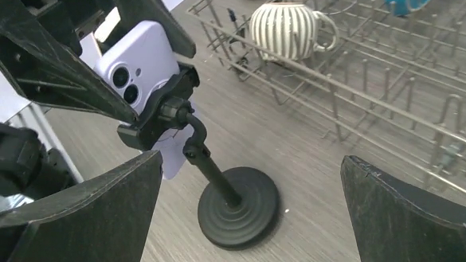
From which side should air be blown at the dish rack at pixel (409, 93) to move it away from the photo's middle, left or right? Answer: left
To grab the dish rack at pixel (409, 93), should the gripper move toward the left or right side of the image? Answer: right
